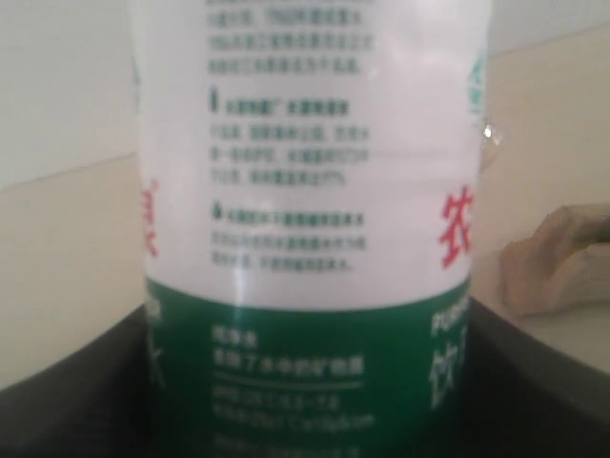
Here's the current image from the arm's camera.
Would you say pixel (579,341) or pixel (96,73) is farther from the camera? pixel (96,73)
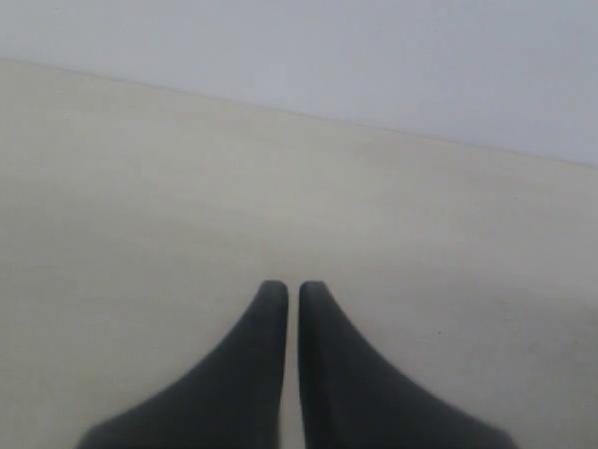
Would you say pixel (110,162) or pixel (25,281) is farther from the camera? pixel (110,162)
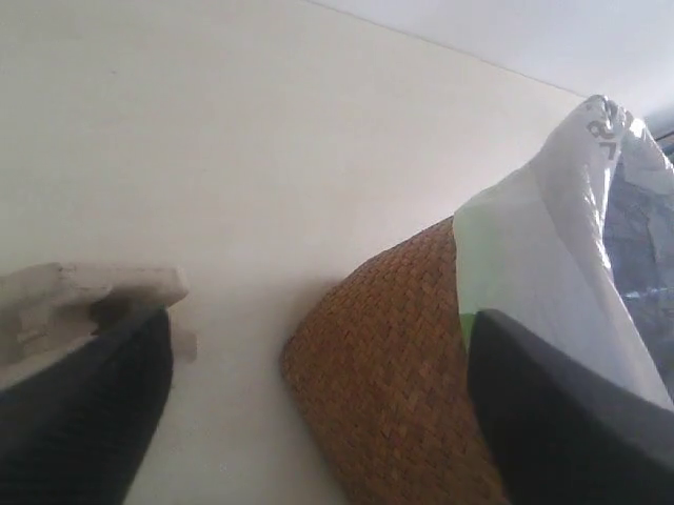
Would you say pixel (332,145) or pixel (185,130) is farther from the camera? pixel (332,145)
